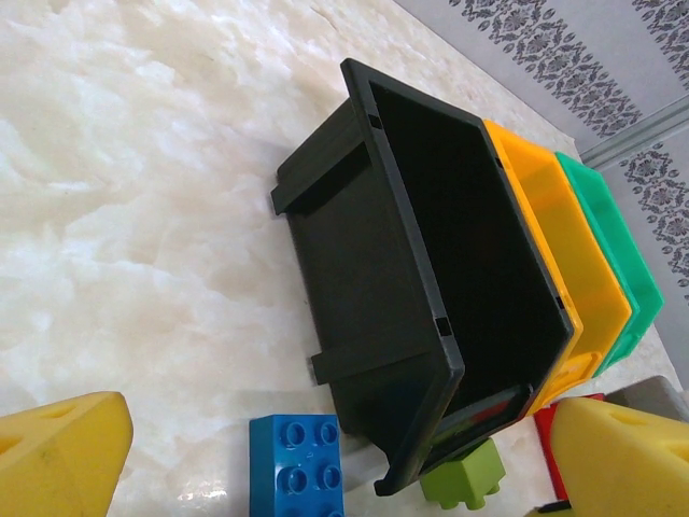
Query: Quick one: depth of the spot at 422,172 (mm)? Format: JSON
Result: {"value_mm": 282}
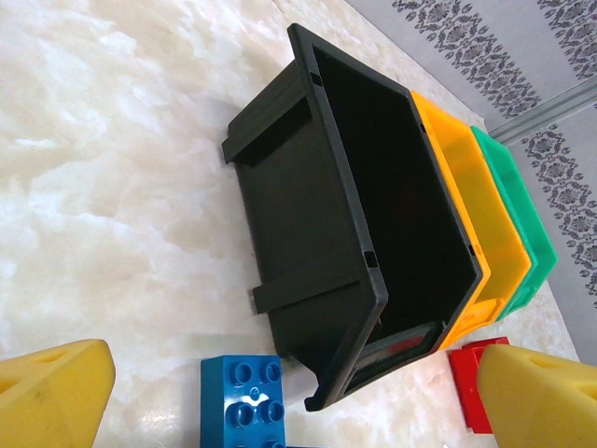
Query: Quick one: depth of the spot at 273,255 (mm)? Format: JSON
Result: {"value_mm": 199}
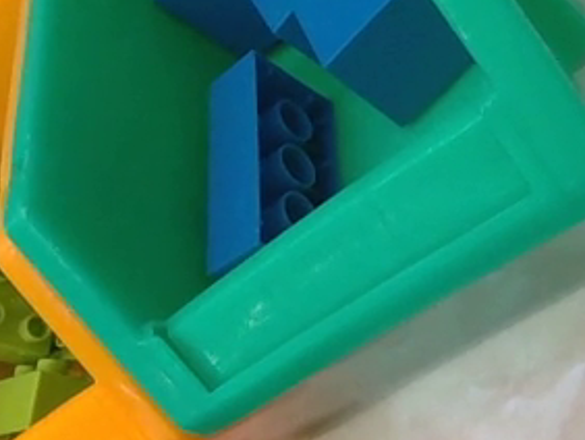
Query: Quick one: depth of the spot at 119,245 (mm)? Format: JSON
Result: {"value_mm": 199}
